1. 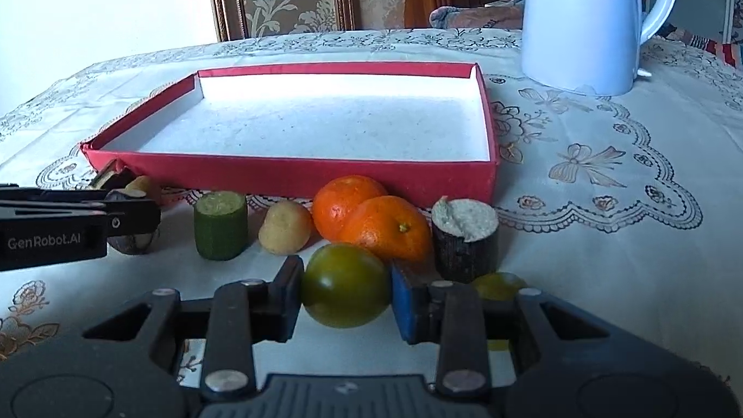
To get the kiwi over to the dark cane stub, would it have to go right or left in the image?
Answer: right
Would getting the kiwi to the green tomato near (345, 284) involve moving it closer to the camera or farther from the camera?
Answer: closer
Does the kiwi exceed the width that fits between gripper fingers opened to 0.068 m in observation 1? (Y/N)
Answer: N
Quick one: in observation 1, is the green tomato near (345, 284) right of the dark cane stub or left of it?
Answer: left
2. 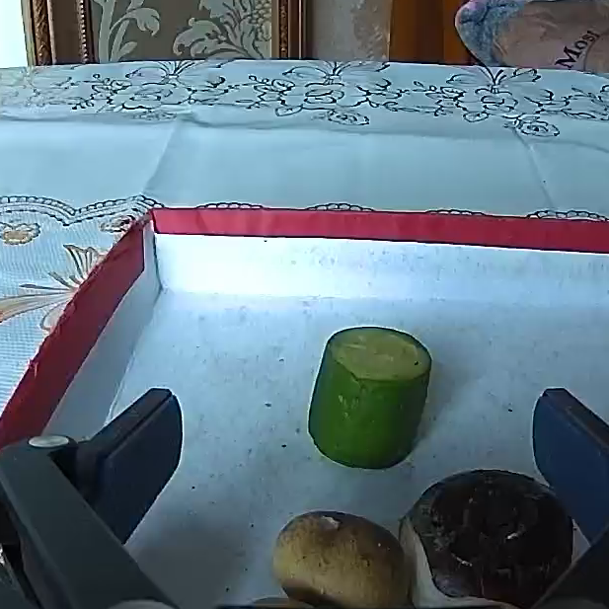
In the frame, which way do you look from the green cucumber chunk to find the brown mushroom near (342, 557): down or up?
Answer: down
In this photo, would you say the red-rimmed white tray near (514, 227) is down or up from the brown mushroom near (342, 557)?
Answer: up
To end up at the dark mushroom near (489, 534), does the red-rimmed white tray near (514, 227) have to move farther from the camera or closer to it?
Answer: closer
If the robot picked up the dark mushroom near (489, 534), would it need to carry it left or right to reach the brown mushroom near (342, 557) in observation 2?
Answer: left
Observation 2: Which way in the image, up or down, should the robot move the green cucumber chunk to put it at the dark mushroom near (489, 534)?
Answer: down
